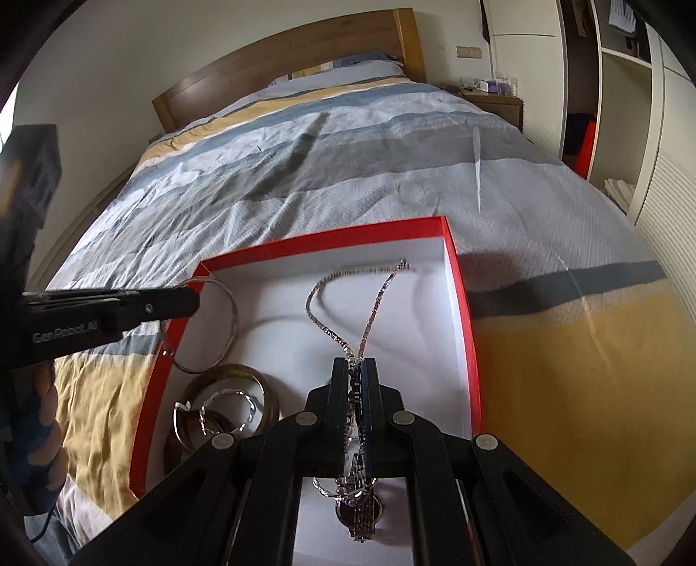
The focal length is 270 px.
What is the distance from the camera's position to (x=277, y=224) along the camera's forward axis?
0.858 feet

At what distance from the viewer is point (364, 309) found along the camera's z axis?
0.582 ft

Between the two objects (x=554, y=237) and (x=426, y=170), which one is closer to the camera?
(x=554, y=237)

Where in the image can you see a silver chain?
[343, 304]

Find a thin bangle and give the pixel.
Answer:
[226, 331]

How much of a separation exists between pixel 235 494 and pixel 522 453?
0.413 ft

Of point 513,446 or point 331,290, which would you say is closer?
point 513,446

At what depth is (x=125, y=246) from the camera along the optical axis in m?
0.401

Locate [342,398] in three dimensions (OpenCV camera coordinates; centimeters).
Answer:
(-0.4, 3.6, 9.0)

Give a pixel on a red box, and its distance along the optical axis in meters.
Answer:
[461, 283], 0.124 meters

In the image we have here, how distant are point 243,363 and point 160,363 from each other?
68 millimetres

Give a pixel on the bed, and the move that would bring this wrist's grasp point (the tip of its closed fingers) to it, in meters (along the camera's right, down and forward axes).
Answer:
[348, 165], offset (-0.009, -0.209, 0.194)

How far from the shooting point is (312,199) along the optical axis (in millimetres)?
282

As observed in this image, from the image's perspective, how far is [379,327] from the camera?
0.167 meters

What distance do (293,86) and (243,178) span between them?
1161 mm

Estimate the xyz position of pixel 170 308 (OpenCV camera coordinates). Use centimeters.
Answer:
(-10.7, 0.6, 13.1)

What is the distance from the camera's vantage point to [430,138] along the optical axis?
33.5 centimetres

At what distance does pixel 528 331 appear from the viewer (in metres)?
0.135

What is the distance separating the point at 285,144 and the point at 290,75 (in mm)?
1244

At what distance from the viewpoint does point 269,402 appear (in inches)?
5.80

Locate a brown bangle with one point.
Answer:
(265, 392)

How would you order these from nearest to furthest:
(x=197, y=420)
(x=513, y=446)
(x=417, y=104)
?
(x=513, y=446), (x=197, y=420), (x=417, y=104)
